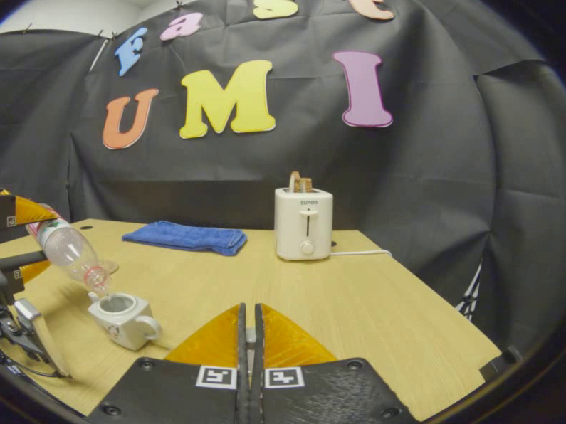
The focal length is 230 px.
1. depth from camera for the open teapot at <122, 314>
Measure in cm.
16.3
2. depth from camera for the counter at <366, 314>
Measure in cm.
28.1
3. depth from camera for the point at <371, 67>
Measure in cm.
52.8
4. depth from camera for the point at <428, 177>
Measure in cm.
59.3
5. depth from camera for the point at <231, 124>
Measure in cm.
70.1
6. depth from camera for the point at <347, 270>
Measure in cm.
44.5
